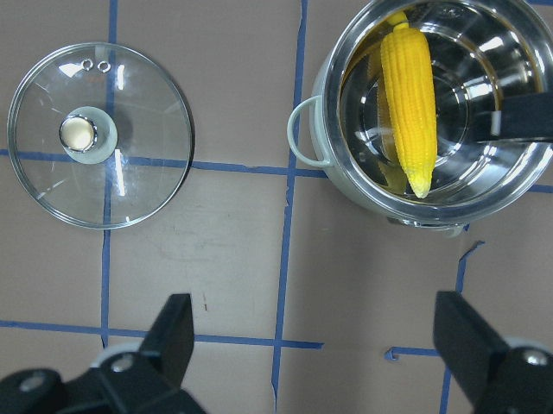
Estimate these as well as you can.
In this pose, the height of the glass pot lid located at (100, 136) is 0.07 meters.
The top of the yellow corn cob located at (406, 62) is 0.09 meters above the table.
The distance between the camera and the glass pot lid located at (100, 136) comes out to 0.47 meters.
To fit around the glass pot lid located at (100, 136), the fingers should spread 0.24 meters.
